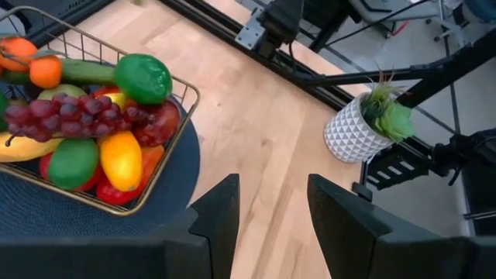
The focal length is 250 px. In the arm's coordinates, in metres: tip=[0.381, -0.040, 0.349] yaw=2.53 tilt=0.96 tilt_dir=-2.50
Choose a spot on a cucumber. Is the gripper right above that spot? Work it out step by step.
Cucumber: pixel (85, 73)
Where the gripper would land: (165, 261)
Error right in the image: about -0.168 m
Error up in the image: about 0.233 m
Image right, in the arm's axes = (cos(yaw), sin(yaw)) = (cos(2.53), sin(2.53)) = (-0.819, 0.574)
Image up, in the arm's axes = (-sin(yaw), cos(yaw)) = (-0.574, -0.819)
Move = error right * image right + error up * image up = -0.168 * (-0.819, 0.574) + 0.233 * (-0.574, -0.819) = (0.004, -0.287) m
Target = tip + move = (0.381, -0.040) + (0.004, -0.287) = (0.385, -0.327) m
Length of the move = sqrt(0.004^2 + (-0.287)^2) = 0.287 m
Lined up (within 0.02 m)? 0.287 >= 0.02, so no
